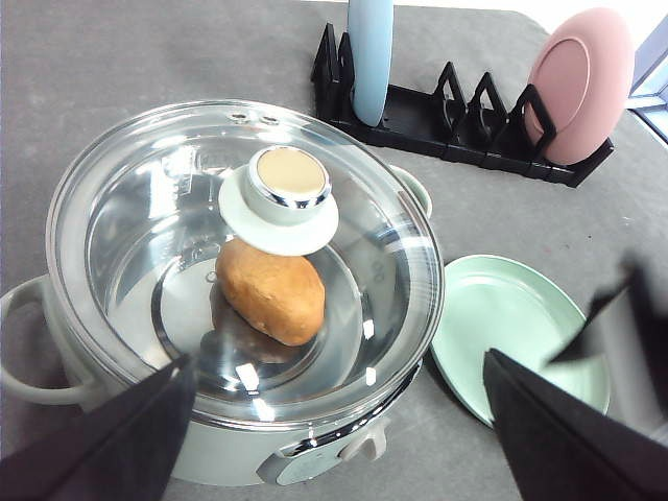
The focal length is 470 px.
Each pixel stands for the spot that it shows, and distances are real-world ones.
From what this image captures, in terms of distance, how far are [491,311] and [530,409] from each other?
17.26 inches

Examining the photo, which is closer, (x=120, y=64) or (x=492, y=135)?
(x=120, y=64)

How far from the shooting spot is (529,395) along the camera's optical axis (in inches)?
3.95

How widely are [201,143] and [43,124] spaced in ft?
0.773

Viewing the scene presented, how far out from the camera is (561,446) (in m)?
0.089

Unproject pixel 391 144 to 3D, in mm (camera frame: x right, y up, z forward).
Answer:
(58, 138, 622)

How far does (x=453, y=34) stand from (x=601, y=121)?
1.321 ft

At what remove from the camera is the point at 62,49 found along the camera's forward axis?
0.540 m

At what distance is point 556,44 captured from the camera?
0.641 m

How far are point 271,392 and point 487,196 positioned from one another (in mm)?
414

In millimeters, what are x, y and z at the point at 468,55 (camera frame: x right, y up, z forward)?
(217, 349, 856)

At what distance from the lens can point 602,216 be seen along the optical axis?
27.44 inches

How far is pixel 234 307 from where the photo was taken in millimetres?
354

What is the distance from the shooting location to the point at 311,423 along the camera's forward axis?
0.245 metres

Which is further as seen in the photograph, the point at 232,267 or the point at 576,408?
the point at 232,267

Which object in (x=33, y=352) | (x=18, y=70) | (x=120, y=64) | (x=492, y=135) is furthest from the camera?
(x=492, y=135)

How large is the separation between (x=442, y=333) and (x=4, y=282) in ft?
1.257

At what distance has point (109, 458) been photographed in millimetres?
85

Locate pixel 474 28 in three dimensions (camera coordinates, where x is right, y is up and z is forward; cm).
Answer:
(24.9, 43.5, 93.6)

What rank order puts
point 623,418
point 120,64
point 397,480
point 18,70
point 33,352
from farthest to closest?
point 120,64 → point 18,70 → point 397,480 → point 33,352 → point 623,418

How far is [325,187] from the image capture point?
266 mm

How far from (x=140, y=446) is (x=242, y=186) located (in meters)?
0.191

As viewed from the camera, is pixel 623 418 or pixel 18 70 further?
pixel 18 70
